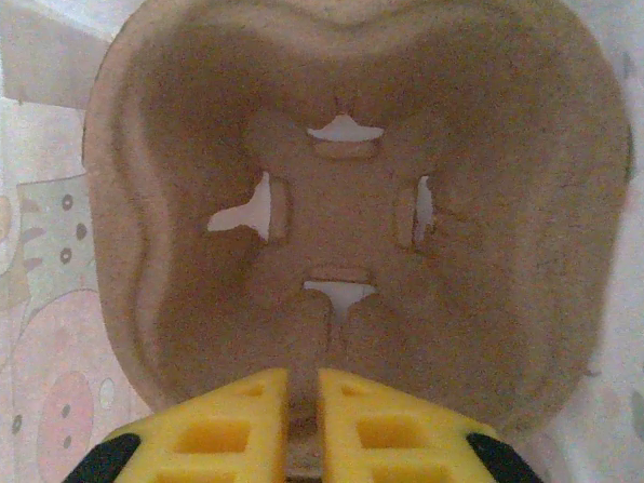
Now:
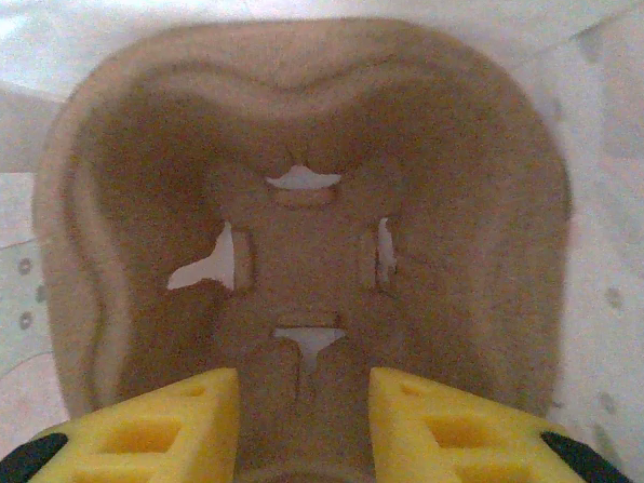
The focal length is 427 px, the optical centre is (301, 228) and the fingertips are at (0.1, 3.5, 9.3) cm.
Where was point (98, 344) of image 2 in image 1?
[141, 277]
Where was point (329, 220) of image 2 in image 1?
[368, 175]
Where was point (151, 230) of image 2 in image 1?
[194, 171]
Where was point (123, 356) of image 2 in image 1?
[163, 292]
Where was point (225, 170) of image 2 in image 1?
[268, 117]
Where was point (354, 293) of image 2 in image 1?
[389, 250]
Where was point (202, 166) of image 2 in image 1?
[246, 111]
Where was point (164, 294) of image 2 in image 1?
[203, 236]
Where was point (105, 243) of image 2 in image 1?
[151, 178]
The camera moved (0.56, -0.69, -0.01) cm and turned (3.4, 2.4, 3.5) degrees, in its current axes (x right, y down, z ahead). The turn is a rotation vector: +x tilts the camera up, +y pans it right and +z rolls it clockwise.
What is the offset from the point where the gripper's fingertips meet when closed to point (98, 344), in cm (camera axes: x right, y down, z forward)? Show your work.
Same point in image 1: (141, 277)
Lens distortion: small
Without the rotation = (141, 277) rotated by (-3.4, -2.4, -3.5) degrees = (123, 314)
Shift in y = 314 - 344 = -30 px
Pixels from centre = 314 - 228 = 86 px
Depth = (focal length * move down - pixels from centre * move ahead) / shift = (427 * (-0.69) - 86 * (-0.01)) / (-30) = (-294.63 - (-0.86)) / (-30) = -293.77 / (-30) = 9.8 cm
Right of the camera = (x - centre x) * depth / focal length = (98 - 301) * 9.8 / 427 = -4.7 cm
Down from the camera = (y - centre y) * depth / focal length = (344 - 228) * 9.8 / 427 = 2.7 cm
From the fingertips = (right, down, depth) - fingertips = (-4.7, 2.7, 9.8) - (0.1, 3.5, 9.3) = (-4.8, -0.8, 0.5) cm
Between the fingers? maybe
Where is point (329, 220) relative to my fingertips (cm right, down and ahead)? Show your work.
Same point in image 1: (368, 175)
Lens distortion: small
Without the rotation = (368, 175) rotated by (-3.4, -2.4, -3.5) degrees = (347, 197)
Shift in y = 197 - 220 = -23 px
Pixels from centre = 197 - 228 = -31 px
Depth = (focal length * move down - pixels from centre * move ahead) / shift = (427 * (-0.69) - (-31) * (-0.01)) / (-23) = (-294.63 - 0.31) / (-23) = -294.94 / (-23) = 12.8 cm
Right of the camera = (x - centre x) * depth / focal length = (329 - 301) * 12.8 / 427 = 0.8 cm
Down from the camera = (y - centre y) * depth / focal length = (220 - 228) * 12.8 / 427 = -0.2 cm
From the fingertips = (right, down, depth) - fingertips = (0.8, -0.2, 12.8) - (0.1, 3.5, 9.3) = (0.7, -3.7, 3.5) cm
Between the fingers? no
